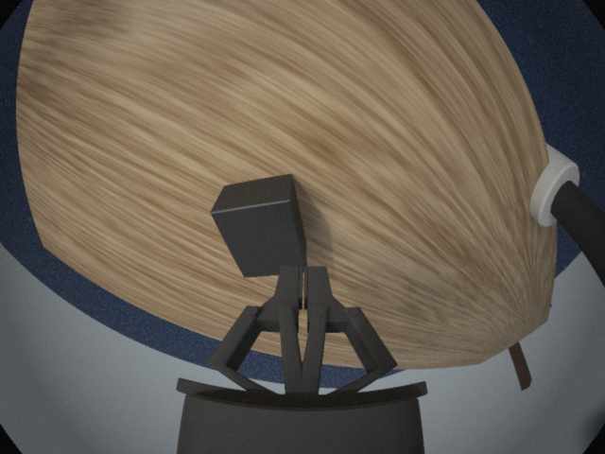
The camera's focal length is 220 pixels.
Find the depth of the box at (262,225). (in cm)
About 13.5 cm.
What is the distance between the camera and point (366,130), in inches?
I'd say 5.1 in.
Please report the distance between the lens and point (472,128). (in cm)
Estimated at 12.0 cm.
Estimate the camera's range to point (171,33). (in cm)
Depth: 8.2 cm.
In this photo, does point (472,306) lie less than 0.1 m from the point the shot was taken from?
no
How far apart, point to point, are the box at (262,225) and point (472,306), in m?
Roughly 0.395 m in a straight line.
